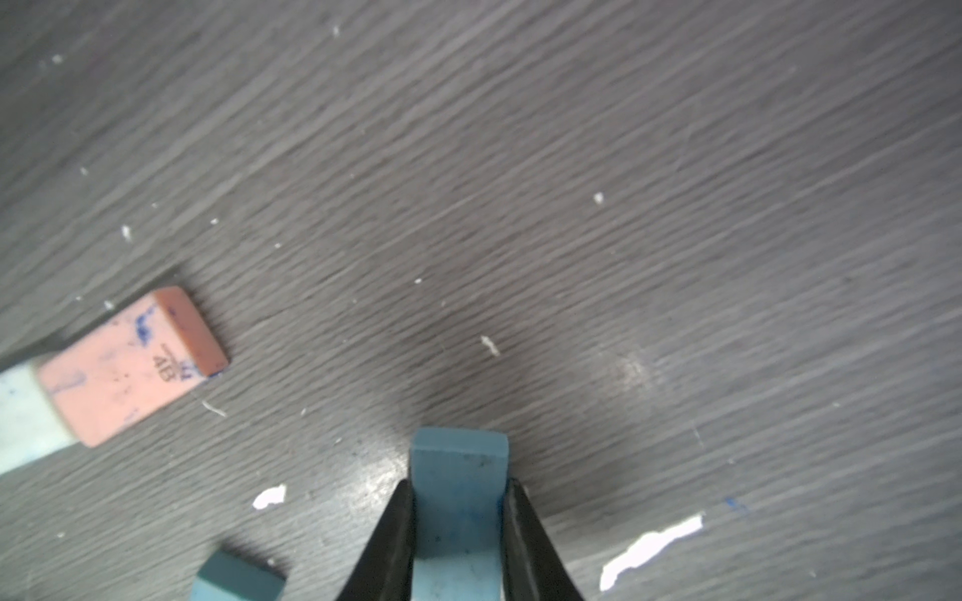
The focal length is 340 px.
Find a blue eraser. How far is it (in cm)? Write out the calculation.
Pixel: (459, 460)
Opposite edges: (415, 514), (500, 514)
Size in pixels = 500 − 415 = 85 px
Actual size ≈ 2.1 cm
Depth = focal length × actual size / size in pixels = 340 × 2.1 / 85 = 8.4 cm
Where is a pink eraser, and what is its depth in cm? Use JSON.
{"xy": [152, 353], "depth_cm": 8.6}
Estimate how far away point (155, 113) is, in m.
0.084
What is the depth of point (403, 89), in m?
0.077
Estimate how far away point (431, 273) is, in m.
0.085
